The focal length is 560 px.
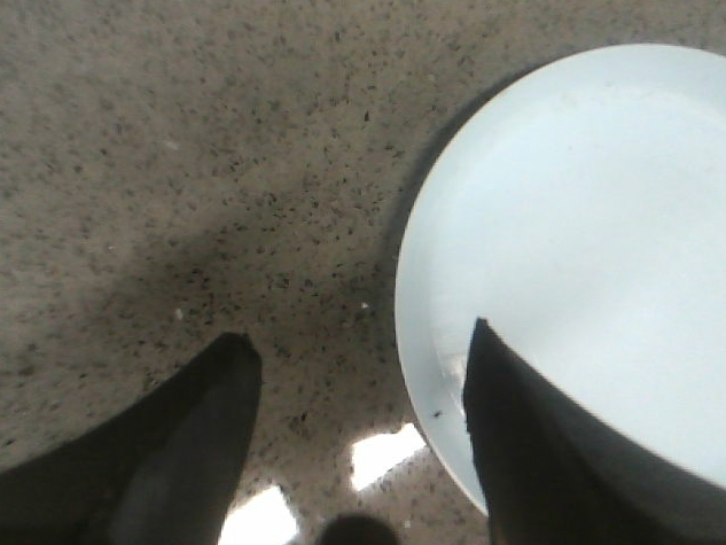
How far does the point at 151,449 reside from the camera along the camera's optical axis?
77 millimetres

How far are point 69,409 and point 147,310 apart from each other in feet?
0.133

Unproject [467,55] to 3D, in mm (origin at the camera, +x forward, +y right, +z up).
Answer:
(212, 40, 83)

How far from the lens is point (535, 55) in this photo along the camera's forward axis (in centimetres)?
21.5

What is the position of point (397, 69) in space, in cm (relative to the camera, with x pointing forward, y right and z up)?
(20.9, 1.3, 7.7)

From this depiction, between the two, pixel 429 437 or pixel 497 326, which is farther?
pixel 497 326

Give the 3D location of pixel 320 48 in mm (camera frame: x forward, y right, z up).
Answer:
(207, -16, 83)

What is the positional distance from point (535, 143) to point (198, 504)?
169 millimetres

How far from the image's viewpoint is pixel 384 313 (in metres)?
0.203

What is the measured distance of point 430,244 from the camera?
0.648 ft

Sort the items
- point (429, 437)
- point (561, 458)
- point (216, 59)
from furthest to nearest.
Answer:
point (216, 59), point (429, 437), point (561, 458)

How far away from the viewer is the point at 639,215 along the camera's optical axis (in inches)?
8.32

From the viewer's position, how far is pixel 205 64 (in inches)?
8.01

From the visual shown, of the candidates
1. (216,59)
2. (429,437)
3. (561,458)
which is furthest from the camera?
(216,59)

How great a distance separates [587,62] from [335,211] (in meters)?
0.104

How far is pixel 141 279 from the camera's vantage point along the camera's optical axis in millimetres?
197

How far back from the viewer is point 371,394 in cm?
20.1

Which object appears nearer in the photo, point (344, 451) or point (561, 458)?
point (561, 458)

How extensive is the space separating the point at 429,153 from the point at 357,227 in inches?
1.54

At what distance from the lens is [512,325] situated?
0.671ft

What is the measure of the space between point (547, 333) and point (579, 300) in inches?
0.68

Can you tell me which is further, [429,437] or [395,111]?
[395,111]

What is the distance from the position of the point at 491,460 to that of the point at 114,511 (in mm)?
68
